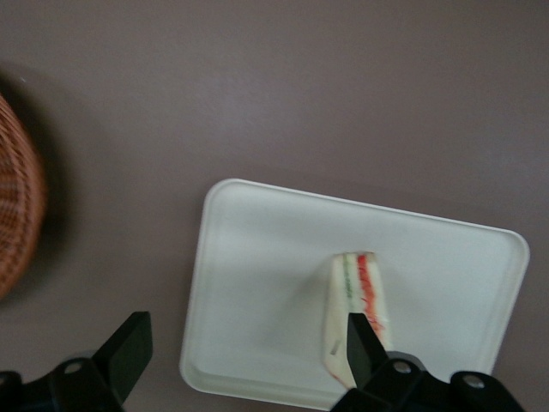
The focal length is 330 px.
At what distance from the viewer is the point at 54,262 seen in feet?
1.255

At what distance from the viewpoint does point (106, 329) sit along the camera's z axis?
0.399m

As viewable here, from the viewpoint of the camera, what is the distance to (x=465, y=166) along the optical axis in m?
0.373

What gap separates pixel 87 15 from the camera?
340 millimetres

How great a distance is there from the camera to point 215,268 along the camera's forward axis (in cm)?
38.8

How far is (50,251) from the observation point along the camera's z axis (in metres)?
0.380

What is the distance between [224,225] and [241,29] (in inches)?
8.24

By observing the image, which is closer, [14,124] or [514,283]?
[14,124]

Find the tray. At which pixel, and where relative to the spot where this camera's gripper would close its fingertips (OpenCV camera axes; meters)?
(257, 283), offset (-0.010, 0.034, 0.229)

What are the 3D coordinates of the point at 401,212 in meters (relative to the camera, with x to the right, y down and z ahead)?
(0.141, 0.002, 0.378)

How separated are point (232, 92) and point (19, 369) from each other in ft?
1.379

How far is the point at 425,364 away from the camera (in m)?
0.414

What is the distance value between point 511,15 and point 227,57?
300mm

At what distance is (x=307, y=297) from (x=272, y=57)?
0.272m

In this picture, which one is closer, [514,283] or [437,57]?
[437,57]

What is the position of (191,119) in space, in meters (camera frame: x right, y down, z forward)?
(-0.092, -0.098, 0.360)

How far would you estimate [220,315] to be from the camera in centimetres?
39.8

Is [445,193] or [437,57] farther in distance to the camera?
[445,193]
